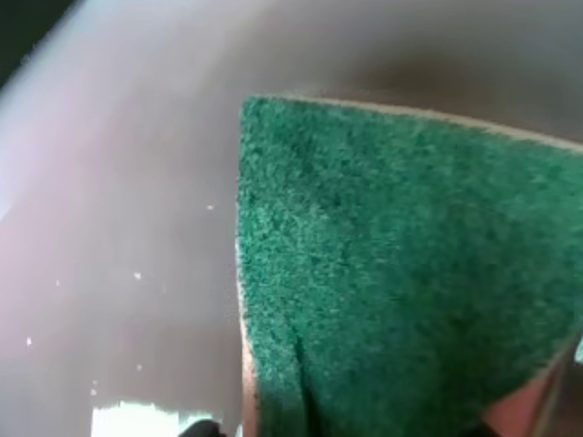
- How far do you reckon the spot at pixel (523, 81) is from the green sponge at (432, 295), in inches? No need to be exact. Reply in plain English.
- The spot at pixel (523, 81) and the green sponge at (432, 295) sit about 2 in from each other.
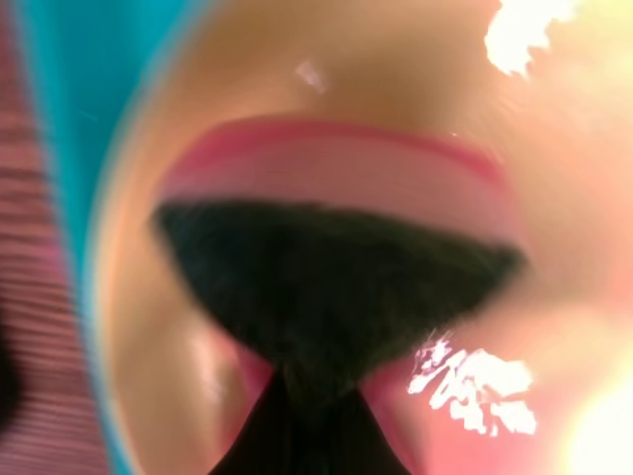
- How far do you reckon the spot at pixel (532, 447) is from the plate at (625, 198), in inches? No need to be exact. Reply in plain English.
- The spot at pixel (532, 447) and the plate at (625, 198) sit about 2 in from each other.
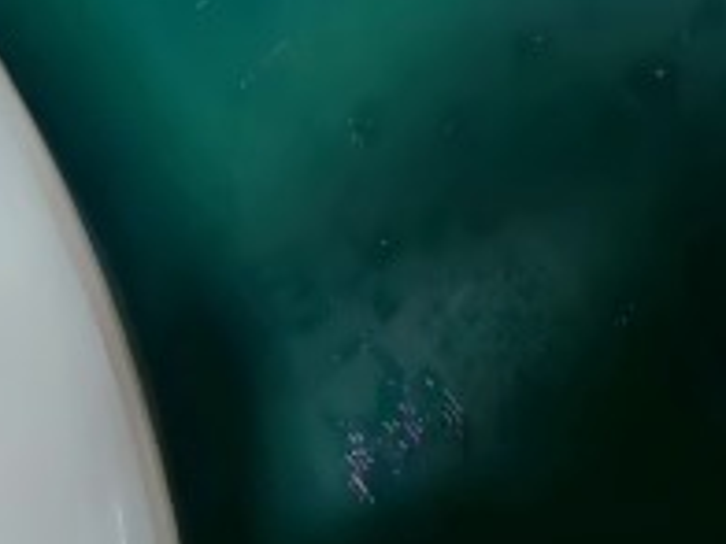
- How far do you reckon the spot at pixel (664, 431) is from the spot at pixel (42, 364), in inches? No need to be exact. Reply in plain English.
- The spot at pixel (664, 431) and the spot at pixel (42, 364) sit about 2 in from each other.
